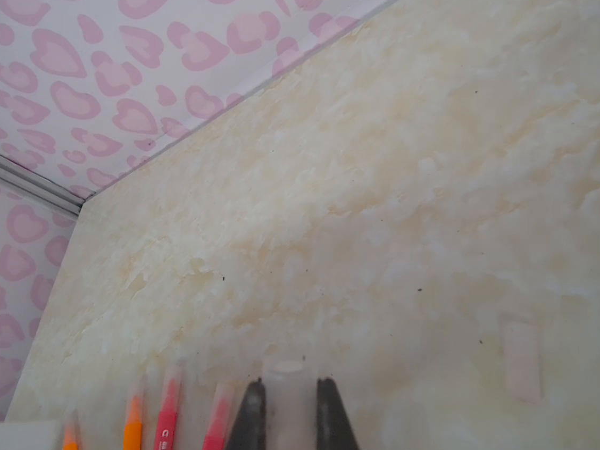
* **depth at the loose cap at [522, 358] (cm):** 20.6
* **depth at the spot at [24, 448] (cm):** 8.5
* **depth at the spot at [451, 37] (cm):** 32.5
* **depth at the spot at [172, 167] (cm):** 53.9
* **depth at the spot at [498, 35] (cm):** 29.6
